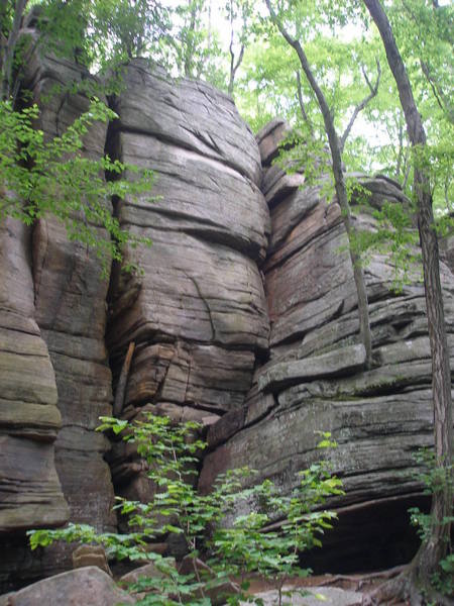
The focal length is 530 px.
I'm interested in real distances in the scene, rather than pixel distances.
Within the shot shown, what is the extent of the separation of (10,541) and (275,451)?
5.00 metres

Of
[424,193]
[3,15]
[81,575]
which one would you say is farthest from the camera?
[3,15]

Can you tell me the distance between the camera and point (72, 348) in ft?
41.0

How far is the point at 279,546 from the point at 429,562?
3705mm

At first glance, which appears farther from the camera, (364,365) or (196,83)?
(196,83)

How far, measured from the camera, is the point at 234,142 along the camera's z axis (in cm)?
1767

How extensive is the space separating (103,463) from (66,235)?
5.55 m

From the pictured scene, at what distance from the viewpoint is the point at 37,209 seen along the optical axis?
12938mm

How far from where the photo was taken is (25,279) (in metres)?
12.0

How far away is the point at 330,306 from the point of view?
1322 centimetres

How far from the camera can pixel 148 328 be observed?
41.8 feet

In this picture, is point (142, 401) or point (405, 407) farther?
point (142, 401)

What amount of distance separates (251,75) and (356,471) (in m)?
18.4

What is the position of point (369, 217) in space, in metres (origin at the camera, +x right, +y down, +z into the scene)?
(3.94, -2.35, 14.70)

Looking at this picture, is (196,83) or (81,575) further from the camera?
(196,83)

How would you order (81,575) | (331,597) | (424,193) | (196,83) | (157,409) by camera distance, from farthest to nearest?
(196,83) → (157,409) → (424,193) → (331,597) → (81,575)

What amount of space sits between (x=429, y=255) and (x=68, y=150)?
7262mm

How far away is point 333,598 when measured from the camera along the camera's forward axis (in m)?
7.83

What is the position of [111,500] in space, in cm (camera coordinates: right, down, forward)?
(-246, 420, 1134)

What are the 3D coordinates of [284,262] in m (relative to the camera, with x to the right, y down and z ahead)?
(1.73, -1.24, 16.17)

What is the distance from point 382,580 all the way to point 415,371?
3.71 meters

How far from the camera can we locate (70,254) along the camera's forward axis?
43.0 ft

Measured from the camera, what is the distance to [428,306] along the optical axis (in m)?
8.80
